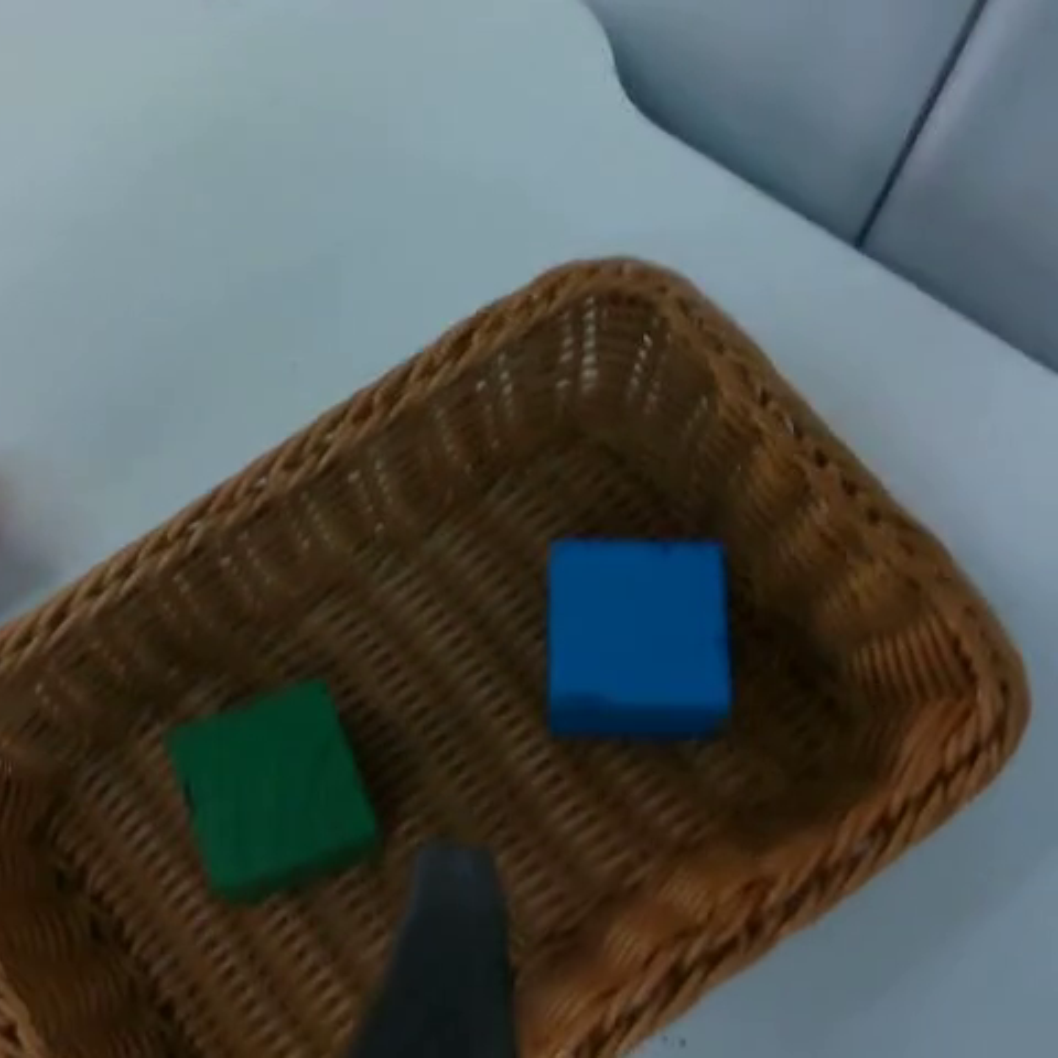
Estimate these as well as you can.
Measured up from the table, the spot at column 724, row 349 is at 2.5 in.
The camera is 17.2 in above the table.
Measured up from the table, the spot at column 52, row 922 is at 1.1 in.
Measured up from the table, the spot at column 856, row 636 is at 1.3 in.
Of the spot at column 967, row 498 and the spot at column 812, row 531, the spot at column 967, row 498 is lower.
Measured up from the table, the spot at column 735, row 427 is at 2.0 in.
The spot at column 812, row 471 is 2.5 in above the table.
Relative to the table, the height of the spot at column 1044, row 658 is 0.0 in.
